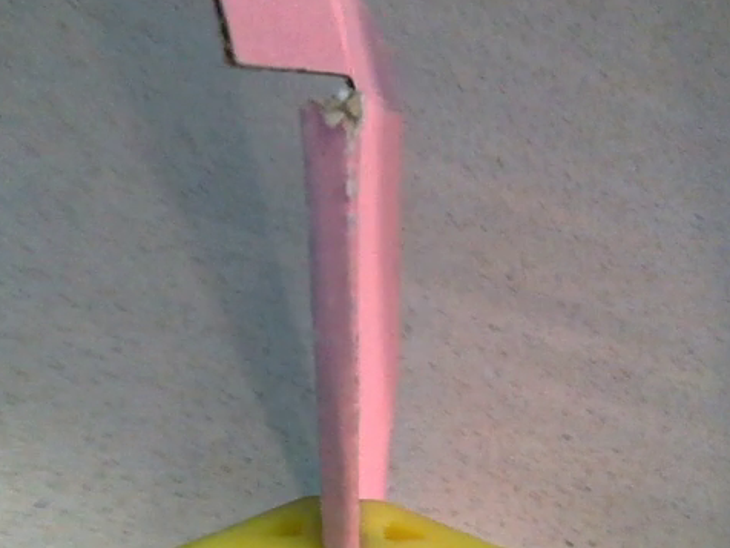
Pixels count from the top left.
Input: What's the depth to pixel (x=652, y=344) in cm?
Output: 44.8 cm
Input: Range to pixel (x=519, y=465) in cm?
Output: 40.4 cm
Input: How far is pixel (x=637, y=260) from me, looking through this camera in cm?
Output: 45.8 cm
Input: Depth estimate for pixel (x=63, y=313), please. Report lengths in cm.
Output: 34.9 cm
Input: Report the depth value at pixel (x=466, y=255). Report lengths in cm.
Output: 42.3 cm
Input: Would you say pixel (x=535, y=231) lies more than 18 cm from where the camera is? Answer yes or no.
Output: yes
